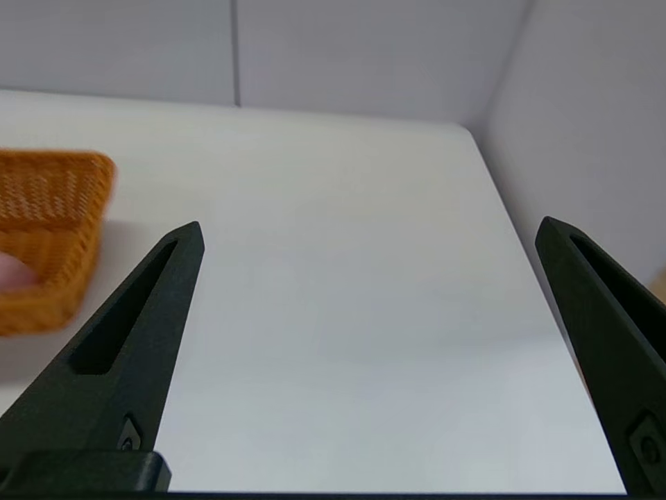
Please verify whether the lens is less than 80 centimeters from the point at x=503, y=380.
Yes
Camera-to-point at x=100, y=202 range? Report lengths in centimetres.
Approx. 39.6 centimeters
Please give distance of the point at x=393, y=435 from the point at x=286, y=135. Report lengths in centimetres.
Approx. 44.2 centimeters
How far into the scene is the point at x=360, y=224, counting from the camera? Report lengths in centimetres.
Approx. 52.4 centimeters
the depth at the point at x=451, y=235? Report lengths in centimetres.
Approx. 53.0 centimeters
whether the point at x=393, y=435 is farther from the viewer than the point at x=184, y=81
No
Please tell me the depth of the point at x=286, y=135 as seen from the camera. Report lengths in centimetres.
Approx. 64.3 centimeters
